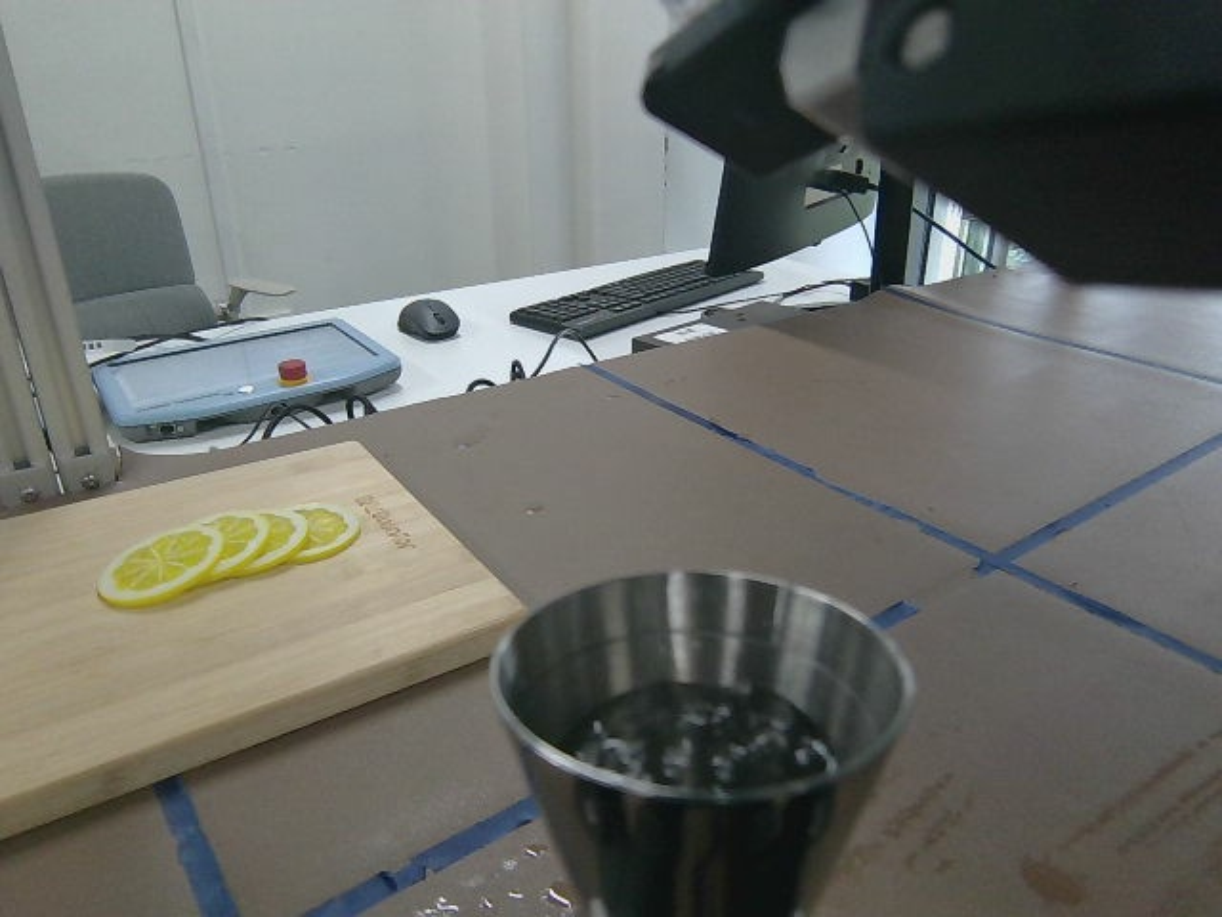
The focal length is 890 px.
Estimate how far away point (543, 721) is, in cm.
12.0
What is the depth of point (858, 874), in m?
0.297
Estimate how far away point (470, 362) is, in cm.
110.1
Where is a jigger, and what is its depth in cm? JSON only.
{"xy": [652, 849], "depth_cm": 8.8}
